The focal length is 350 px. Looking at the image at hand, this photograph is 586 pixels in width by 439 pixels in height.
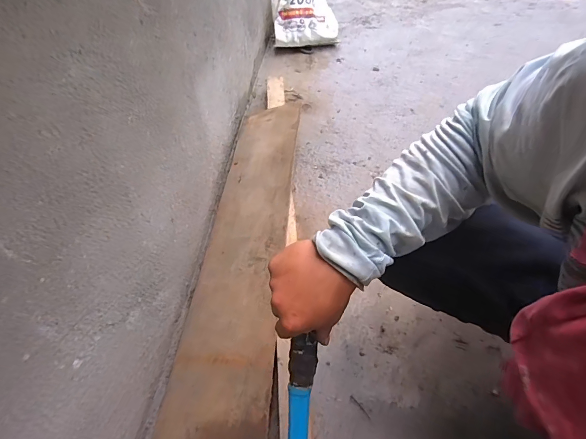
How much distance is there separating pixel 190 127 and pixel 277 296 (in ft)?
1.572

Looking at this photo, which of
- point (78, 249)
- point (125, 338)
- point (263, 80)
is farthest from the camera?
point (263, 80)

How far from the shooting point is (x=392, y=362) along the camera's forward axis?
64.0cm

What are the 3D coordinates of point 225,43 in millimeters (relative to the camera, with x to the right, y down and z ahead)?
(-173, -454, 876)

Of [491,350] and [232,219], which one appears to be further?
[232,219]

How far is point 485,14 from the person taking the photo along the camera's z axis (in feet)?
4.855

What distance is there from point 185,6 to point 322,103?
0.591 meters

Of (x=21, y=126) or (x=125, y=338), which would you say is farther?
(x=125, y=338)

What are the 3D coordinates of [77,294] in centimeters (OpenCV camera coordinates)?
(-25.7, 8.9, 42.1)

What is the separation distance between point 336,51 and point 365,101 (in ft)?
1.132

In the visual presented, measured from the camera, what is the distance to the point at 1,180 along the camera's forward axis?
0.320m

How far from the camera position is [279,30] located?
1.322 m

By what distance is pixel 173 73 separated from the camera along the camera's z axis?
626 mm

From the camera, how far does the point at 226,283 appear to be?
720 millimetres

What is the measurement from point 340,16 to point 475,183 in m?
1.456

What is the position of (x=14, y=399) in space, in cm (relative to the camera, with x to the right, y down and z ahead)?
(-26.9, 17.3, 34.7)

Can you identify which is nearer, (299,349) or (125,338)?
(299,349)

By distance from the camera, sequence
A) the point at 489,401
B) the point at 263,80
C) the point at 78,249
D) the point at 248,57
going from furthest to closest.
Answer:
1. the point at 263,80
2. the point at 248,57
3. the point at 489,401
4. the point at 78,249

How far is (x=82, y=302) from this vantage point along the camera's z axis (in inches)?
17.01

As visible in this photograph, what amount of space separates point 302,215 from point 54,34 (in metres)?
0.600

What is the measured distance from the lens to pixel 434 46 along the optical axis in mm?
1318

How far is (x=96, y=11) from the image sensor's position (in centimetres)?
42.0

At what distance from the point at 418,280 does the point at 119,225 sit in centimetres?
41.8
